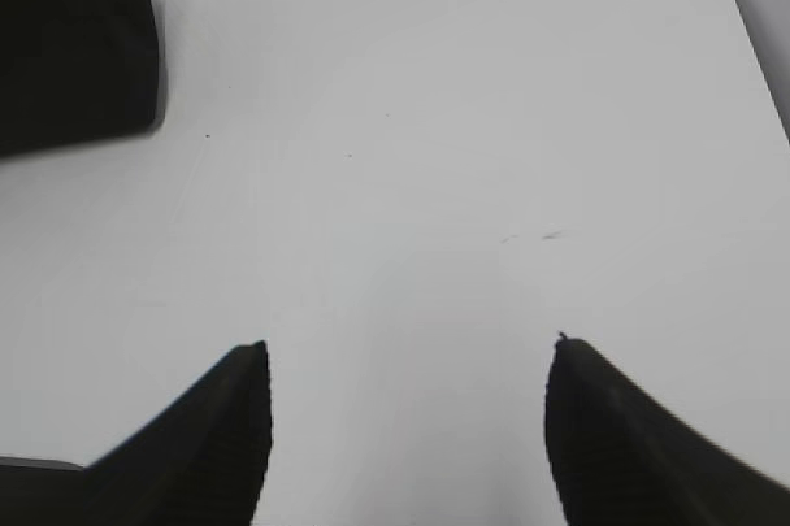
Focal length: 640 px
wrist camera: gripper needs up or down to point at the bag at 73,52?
up

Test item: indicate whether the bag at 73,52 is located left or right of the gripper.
left

